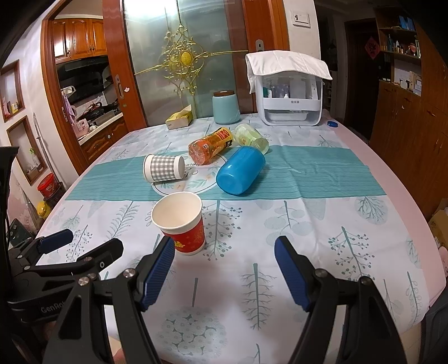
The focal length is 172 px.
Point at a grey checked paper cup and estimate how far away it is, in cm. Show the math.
Pixel: (164, 168)
Edges: (162, 155), (165, 181)
Size in the image = √((165 − 162)² + (181 − 155)²) = 26 px
Physical size ≈ 6.0 cm
Depth = focal length × physical size ÷ size in the image = 172 × 6.0 ÷ 26 = 39.7 cm
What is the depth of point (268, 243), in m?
0.249
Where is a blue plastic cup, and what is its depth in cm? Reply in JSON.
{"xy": [241, 171], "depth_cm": 31.2}
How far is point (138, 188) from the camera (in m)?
0.399
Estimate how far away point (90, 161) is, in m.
1.200
